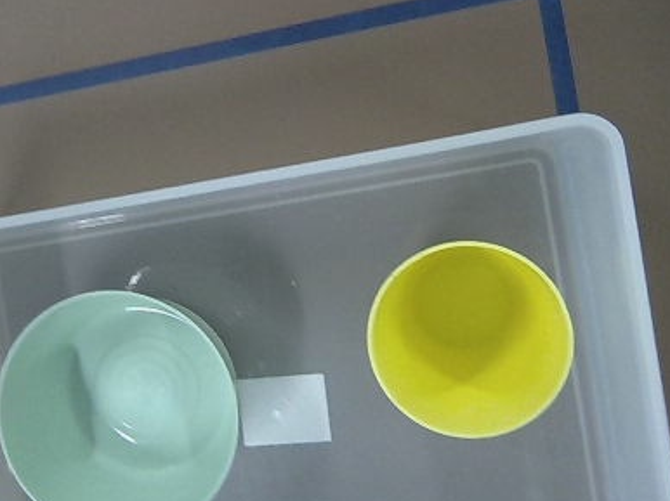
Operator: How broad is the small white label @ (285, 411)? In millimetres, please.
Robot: Around 44 mm
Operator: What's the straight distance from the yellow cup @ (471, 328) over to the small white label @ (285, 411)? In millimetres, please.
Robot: Around 102 mm
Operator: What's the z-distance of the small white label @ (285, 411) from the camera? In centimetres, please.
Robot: Around 40.7 cm
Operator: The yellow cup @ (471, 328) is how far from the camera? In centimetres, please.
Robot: Around 38.5 cm
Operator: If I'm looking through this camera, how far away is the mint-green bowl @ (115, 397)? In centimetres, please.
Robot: Around 42.3 cm
